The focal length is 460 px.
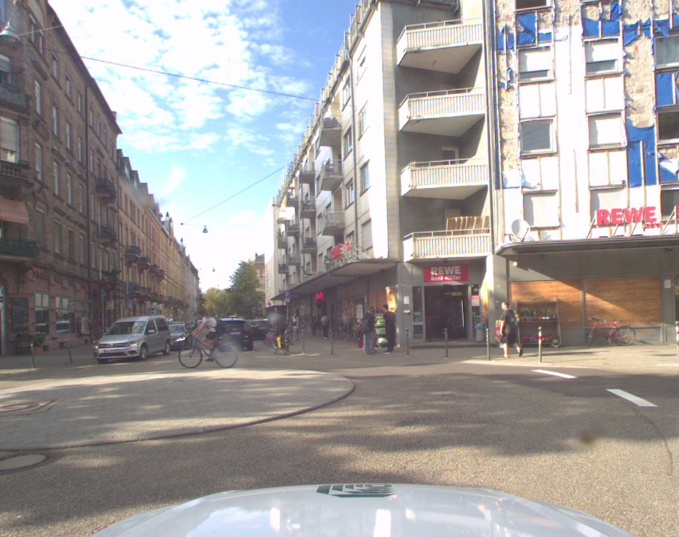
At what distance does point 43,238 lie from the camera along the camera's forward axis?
24822 mm

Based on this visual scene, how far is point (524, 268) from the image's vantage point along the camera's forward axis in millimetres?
17241

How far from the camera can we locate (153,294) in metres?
58.5

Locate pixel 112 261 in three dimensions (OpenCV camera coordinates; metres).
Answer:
(-19.82, -0.50, 40.68)

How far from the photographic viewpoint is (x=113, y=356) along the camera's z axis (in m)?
17.2

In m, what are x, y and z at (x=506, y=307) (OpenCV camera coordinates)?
(5.11, 1.22, 13.85)

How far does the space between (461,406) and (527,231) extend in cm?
1150

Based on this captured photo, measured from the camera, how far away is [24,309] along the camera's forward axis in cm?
2213

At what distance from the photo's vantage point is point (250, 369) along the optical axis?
12606 millimetres

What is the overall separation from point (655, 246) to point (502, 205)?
5209 mm

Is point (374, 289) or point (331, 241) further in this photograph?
point (331, 241)

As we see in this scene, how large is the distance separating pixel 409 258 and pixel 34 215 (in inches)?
752

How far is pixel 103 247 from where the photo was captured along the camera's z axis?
120ft

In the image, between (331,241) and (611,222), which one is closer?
(611,222)

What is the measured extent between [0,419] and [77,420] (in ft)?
4.32

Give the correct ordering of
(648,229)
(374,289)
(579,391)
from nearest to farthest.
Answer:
1. (579,391)
2. (648,229)
3. (374,289)

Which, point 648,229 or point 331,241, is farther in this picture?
point 331,241

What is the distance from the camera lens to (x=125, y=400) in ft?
25.0

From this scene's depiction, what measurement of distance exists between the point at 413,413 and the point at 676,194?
15.9 metres

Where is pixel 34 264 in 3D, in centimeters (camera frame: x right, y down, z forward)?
(-1498, -14, 2297)

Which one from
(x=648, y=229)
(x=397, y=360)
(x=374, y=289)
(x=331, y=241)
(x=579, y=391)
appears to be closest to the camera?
(x=579, y=391)

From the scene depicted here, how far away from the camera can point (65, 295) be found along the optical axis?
92.4ft

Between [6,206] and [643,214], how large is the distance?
1026 inches
